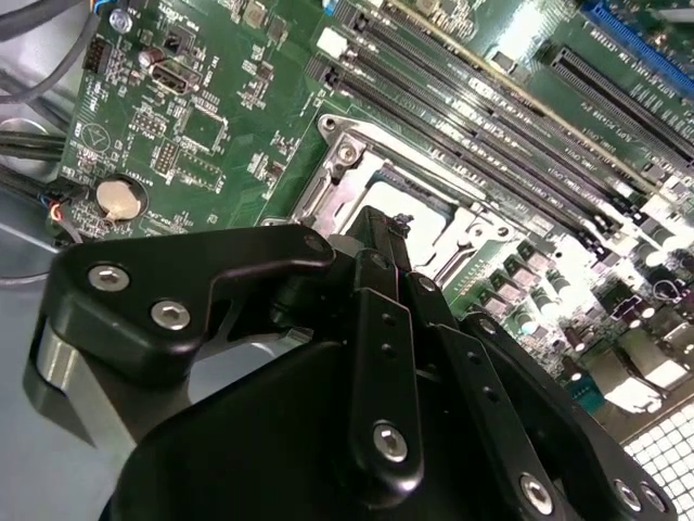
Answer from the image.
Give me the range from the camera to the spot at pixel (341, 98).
Approximately 17.4 centimetres
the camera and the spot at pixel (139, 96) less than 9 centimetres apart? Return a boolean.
False
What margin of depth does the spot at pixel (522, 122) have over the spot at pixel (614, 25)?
Approximately 2.5 centimetres
